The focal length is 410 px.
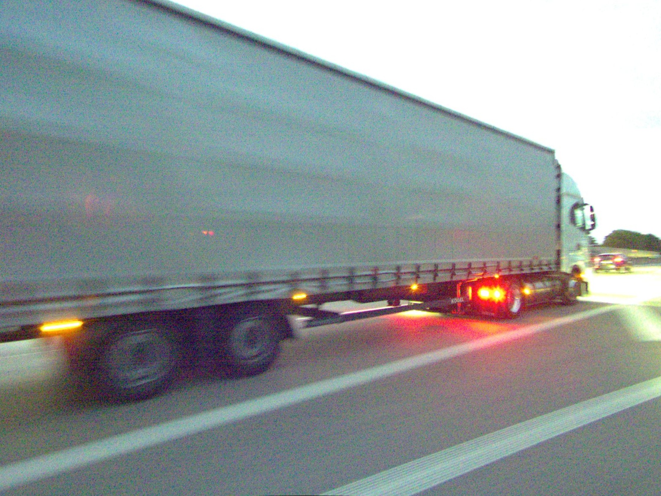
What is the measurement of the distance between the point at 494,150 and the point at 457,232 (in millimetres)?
2197

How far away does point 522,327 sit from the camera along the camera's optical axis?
804 cm

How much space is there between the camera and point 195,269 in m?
4.23

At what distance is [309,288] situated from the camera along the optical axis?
5.31m

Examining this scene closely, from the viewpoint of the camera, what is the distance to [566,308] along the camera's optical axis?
1076 centimetres

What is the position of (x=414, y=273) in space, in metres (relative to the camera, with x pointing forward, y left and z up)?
(6.88, -1.39, -0.41)

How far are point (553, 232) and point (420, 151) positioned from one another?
5832mm

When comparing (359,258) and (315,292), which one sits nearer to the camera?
(315,292)

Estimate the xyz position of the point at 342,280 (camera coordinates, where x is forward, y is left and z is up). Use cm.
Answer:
(555, -16, -42)

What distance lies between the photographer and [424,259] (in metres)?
7.02

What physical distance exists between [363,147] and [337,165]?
2.03 ft

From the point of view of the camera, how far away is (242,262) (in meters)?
4.64

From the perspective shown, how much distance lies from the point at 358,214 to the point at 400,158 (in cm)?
137

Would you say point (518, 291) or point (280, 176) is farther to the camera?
point (518, 291)

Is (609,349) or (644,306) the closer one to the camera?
(609,349)

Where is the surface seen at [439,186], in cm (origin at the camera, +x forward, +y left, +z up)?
(745, -196, 107)

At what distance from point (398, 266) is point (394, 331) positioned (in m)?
1.62

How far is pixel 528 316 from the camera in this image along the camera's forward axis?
30.9ft

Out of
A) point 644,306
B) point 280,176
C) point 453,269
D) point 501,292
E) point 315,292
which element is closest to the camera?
point 280,176

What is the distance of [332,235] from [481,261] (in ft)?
13.2

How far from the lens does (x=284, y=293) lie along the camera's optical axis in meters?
4.91

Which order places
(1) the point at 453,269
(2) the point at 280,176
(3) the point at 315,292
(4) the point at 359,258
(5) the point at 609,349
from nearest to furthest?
(2) the point at 280,176, (3) the point at 315,292, (4) the point at 359,258, (5) the point at 609,349, (1) the point at 453,269

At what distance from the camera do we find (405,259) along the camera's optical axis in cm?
667
